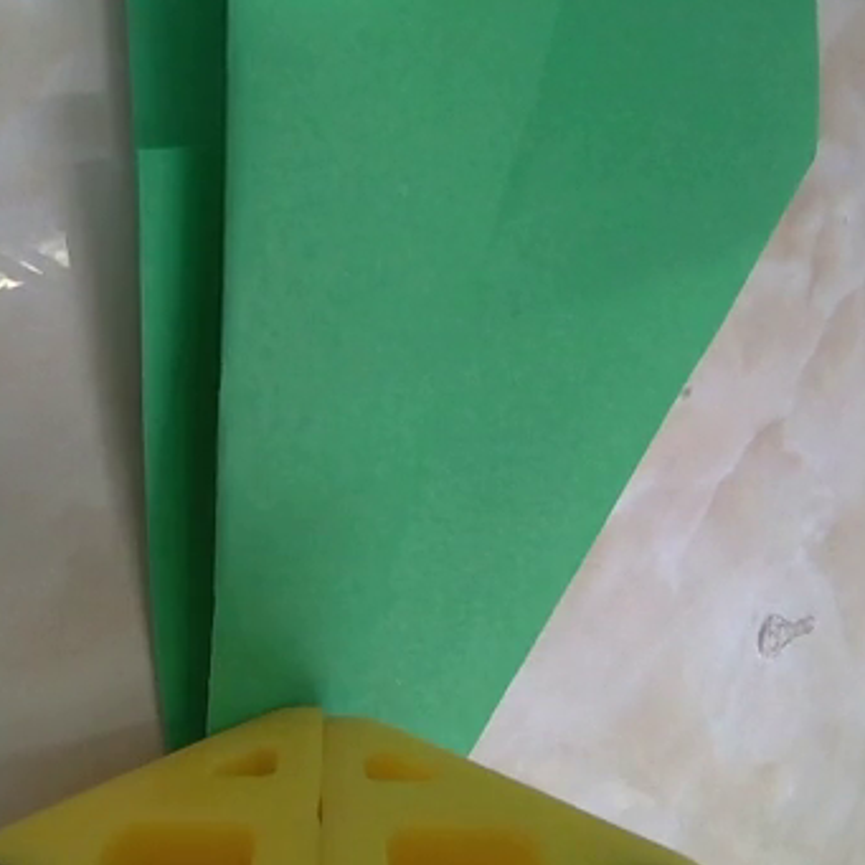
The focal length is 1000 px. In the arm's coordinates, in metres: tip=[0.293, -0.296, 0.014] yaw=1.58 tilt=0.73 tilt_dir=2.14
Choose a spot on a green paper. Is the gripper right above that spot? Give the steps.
Green paper: pixel (526, 74)
Spot straight below the gripper: (312, 758)
Gap right in the picture ≈ 0.024 m
Gap up in the picture ≈ 0.066 m
Picture right, in the arm's axes = (cos(yaw), sin(yaw)) = (cos(1.58), sin(1.58)) = (-0.009, 1.000)
Picture up, in the arm's axes = (-sin(yaw), cos(yaw)) = (-1.000, -0.009)
Move = gap right × picture right + gap up × picture up = 0.024 × (-0.009, 1.000) + 0.066 × (-1.000, -0.009) = (-0.066, 0.023) m
Target = tip + move = (0.293, -0.296) + (-0.066, 0.023) = (0.227, -0.273) m
Distance to move = √((-0.066)² + 0.023²) = 0.070 m
Lined up (within 0.02 m)? 0.070 ≥ 0.02, so no
